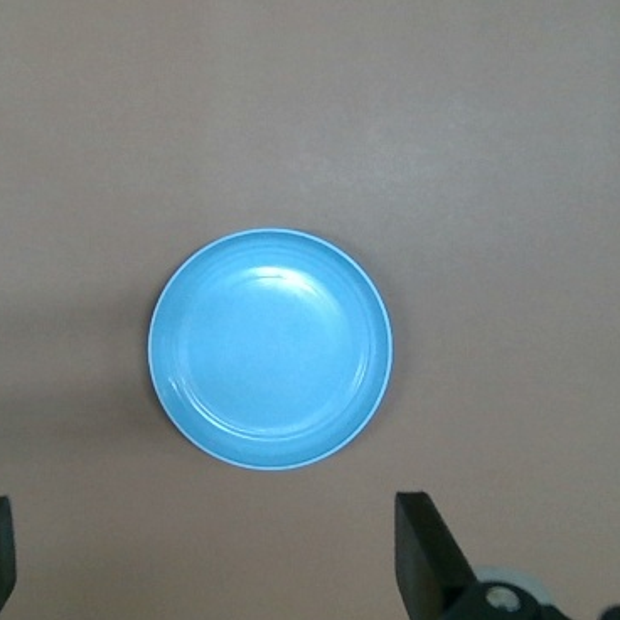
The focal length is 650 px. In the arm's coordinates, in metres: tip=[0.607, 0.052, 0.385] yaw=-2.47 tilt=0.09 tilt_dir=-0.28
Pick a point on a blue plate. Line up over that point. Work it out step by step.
Blue plate: pixel (270, 334)
Going straight down, the gripper lands at: (257, 318)
Offset right in the picture ~ 0.010 m
Offset up in the picture ~ -0.013 m
Picture right, in the arm's axes = (cos(yaw), sin(yaw)) = (cos(-2.47), sin(-2.47)) = (-0.783, -0.622)
Picture up, in the arm's axes = (-sin(yaw), cos(yaw)) = (0.622, -0.783)
Move = offset right * picture right + offset up * picture up = 0.010 * (-0.783, -0.622) + (-0.013) * (0.622, -0.783) = (-0.016, 0.004) m
New position = tip + move = (0.607, 0.052) + (-0.016, 0.004) = (0.591, 0.056) m
Distance to move = sqrt((-0.016)**2 + 0.004**2) = 0.016 m
Already lined up (within 0.02 m)? 0.016 < 0.02, so yes
